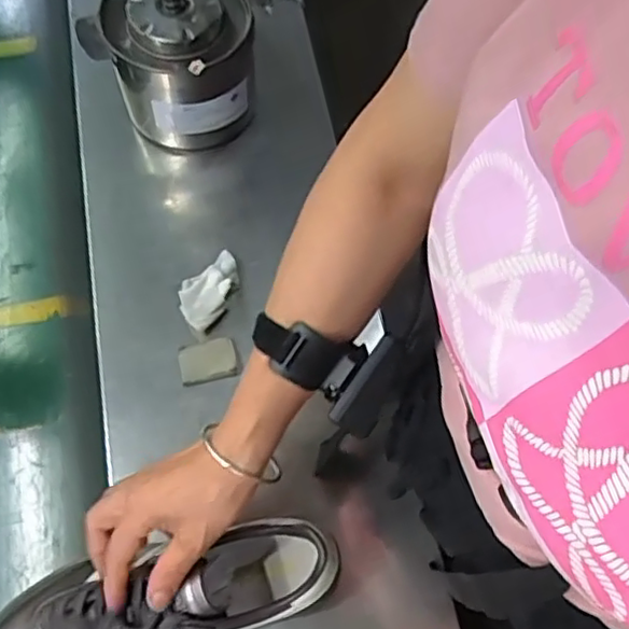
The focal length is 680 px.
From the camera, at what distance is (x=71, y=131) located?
86.0cm

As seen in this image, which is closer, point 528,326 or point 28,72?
point 528,326

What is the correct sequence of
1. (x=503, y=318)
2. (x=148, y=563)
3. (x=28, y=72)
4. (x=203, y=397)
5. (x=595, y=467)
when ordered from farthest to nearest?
(x=28, y=72) > (x=203, y=397) > (x=148, y=563) > (x=503, y=318) > (x=595, y=467)

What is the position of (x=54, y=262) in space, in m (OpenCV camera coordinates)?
(-0.271, -0.053, 0.731)

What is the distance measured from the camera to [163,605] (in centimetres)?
44.4

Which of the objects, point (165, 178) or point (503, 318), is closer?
point (503, 318)

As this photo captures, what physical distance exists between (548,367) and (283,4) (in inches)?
28.91

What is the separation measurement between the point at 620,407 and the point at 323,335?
0.221 m

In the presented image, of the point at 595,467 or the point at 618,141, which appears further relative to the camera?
the point at 595,467

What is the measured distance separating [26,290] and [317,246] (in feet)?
1.352

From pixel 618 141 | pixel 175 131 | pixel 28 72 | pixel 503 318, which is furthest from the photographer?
pixel 28 72

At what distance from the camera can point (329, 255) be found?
41.6 centimetres

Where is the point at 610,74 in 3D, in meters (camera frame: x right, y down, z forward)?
(0.097, -0.078, 0.226)

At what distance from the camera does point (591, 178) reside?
23.2cm

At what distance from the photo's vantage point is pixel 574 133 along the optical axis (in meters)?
0.237

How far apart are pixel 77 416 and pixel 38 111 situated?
16.37 inches

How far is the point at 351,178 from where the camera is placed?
407mm

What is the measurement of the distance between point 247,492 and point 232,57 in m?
0.432

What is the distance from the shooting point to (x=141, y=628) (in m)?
0.441

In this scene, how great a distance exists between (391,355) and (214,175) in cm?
41.2

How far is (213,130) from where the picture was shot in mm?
734

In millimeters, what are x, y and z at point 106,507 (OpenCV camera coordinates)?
(-144, 135, 470)

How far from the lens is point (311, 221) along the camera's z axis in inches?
16.48
